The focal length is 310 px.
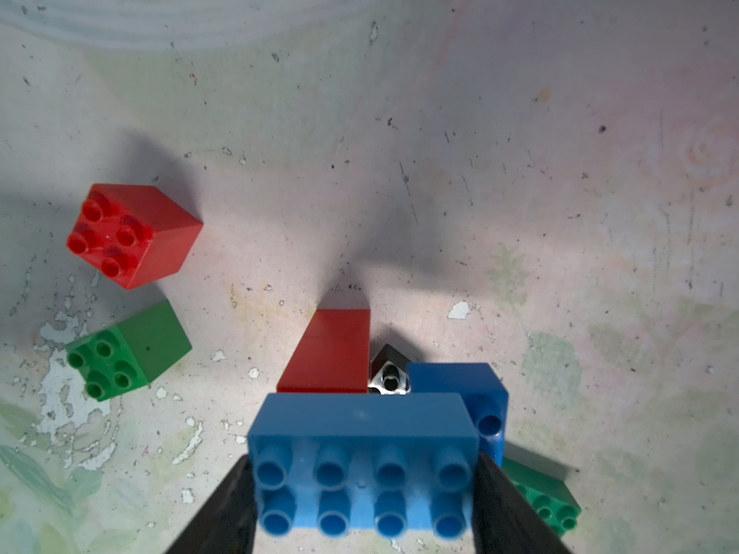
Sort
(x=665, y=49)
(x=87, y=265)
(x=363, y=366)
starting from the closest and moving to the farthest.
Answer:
(x=363, y=366), (x=665, y=49), (x=87, y=265)

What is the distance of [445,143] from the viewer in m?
0.164

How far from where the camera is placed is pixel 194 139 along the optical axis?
0.166 metres

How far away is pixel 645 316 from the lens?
0.180m

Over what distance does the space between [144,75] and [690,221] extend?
29.3cm

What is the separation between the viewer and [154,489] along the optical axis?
0.696 ft

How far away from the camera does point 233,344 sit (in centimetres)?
18.9

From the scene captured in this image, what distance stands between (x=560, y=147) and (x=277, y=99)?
0.478 ft

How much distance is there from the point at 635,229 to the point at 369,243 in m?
0.140

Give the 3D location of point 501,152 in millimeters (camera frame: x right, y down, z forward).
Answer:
(67, -59, 165)

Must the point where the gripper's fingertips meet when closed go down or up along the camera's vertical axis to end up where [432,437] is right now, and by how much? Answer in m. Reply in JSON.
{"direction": "up", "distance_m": 0.017}

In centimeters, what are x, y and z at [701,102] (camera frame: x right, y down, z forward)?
(15.9, -7.8, 15.9)

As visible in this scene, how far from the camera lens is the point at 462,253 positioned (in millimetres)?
175

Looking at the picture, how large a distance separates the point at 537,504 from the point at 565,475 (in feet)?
0.110

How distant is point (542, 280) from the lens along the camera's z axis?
177 mm

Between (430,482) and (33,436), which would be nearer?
(430,482)

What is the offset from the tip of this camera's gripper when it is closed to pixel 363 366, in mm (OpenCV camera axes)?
(1, -20, 29)

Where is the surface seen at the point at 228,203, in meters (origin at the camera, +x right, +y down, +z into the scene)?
(-0.079, -0.038, 0.172)

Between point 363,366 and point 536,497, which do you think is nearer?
point 363,366

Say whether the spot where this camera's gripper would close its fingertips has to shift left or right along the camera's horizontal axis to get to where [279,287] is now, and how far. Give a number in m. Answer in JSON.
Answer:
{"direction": "left", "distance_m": 0.050}

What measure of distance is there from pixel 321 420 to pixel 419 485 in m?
0.029

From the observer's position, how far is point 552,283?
0.177 metres

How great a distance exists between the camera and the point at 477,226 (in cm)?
17.2

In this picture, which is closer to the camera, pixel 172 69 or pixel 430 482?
pixel 430 482

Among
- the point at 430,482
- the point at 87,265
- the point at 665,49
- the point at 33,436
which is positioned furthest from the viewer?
the point at 33,436

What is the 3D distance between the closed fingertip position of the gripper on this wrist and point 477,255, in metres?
0.121

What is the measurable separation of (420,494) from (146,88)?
0.695 feet
